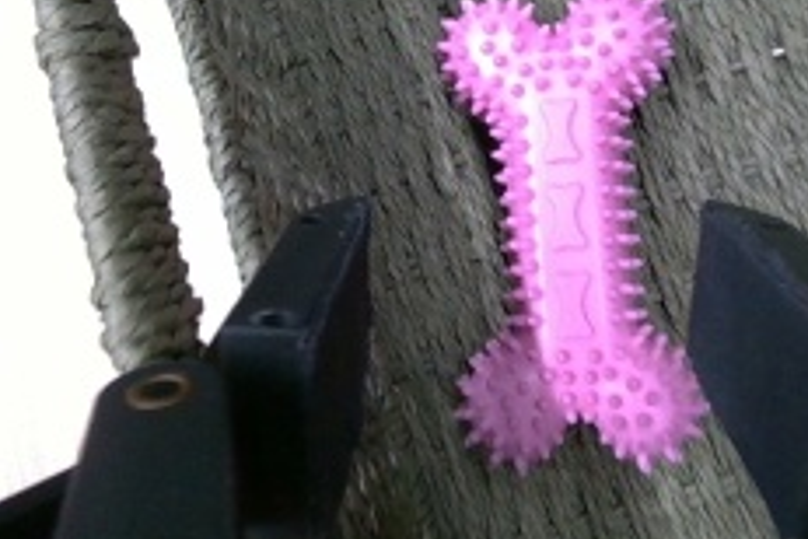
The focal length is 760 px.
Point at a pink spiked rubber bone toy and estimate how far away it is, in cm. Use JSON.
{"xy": [578, 365], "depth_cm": 17.4}
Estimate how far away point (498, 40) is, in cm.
18.5
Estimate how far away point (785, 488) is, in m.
0.08
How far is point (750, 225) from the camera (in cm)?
9.4
